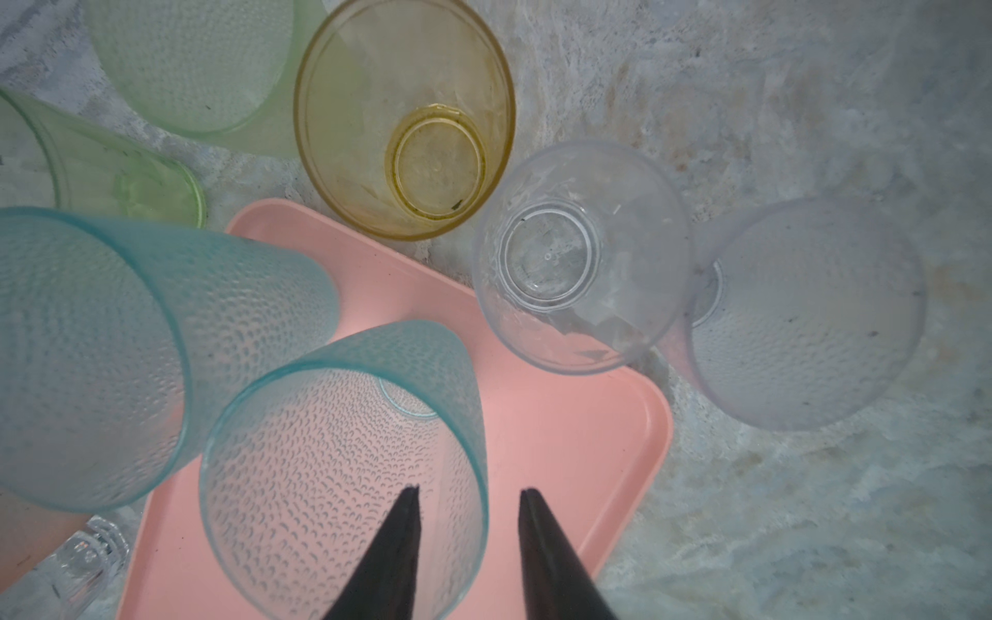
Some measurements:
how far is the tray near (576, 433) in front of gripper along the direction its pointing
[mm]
91
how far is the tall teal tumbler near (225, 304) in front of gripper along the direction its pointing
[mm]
33
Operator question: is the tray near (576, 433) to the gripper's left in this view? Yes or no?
No.
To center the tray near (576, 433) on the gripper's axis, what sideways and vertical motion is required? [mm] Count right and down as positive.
(65, 67)
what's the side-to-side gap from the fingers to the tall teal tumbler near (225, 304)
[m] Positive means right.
-0.072
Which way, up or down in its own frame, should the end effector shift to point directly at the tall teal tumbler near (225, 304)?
up
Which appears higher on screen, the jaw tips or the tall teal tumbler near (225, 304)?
The tall teal tumbler near (225, 304).
